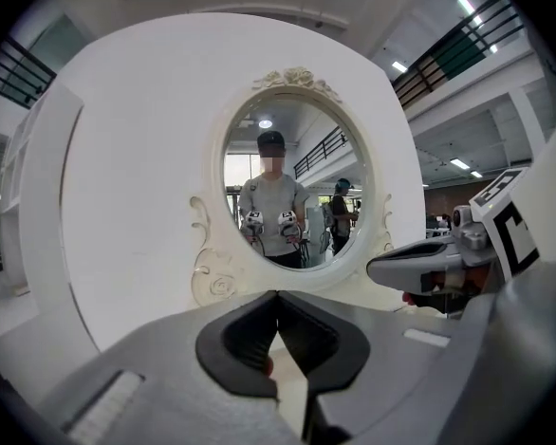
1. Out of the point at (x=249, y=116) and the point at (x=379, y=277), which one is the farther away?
The point at (x=249, y=116).
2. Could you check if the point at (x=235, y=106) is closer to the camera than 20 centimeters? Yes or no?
No.
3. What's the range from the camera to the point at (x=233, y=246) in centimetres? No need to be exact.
33 centimeters.
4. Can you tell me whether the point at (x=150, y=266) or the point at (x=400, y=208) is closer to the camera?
The point at (x=150, y=266).
